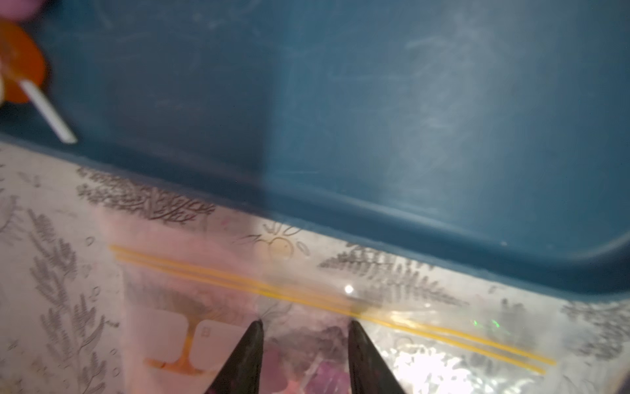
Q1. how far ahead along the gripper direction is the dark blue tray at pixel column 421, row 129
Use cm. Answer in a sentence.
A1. The fingertips would draw level with the dark blue tray at pixel column 421, row 129 after a forward move of 0.9 centimeters.

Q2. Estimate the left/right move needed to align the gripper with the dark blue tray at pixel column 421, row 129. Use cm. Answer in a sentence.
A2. Taken left-right from the claw, the dark blue tray at pixel column 421, row 129 is located 3.5 centimeters to the right.

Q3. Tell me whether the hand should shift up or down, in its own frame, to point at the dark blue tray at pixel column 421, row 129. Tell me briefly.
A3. Go up.

